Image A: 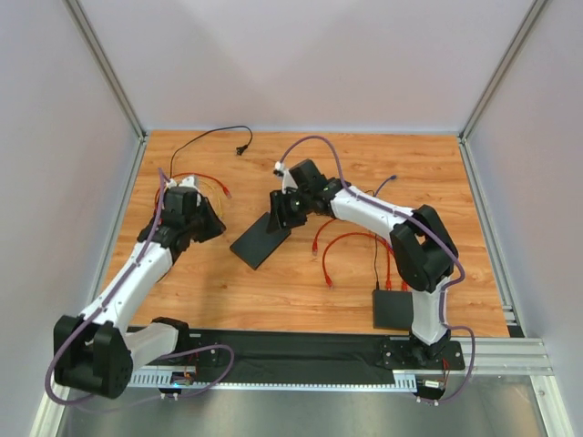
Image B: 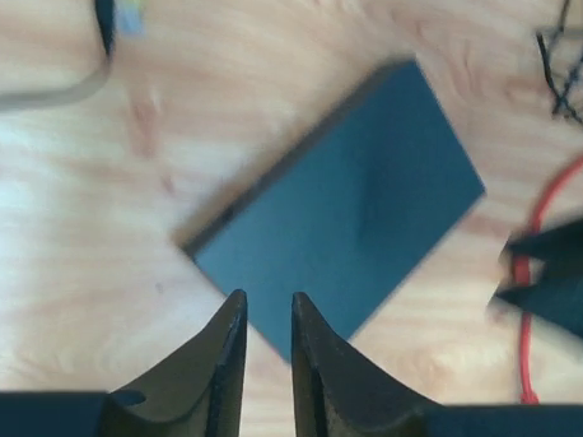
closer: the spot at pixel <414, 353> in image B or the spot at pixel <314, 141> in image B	The spot at pixel <314, 141> in image B
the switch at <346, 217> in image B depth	26.3 centimetres
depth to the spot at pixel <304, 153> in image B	25.0 centimetres
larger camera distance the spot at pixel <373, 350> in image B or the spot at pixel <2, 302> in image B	The spot at pixel <373, 350> in image B
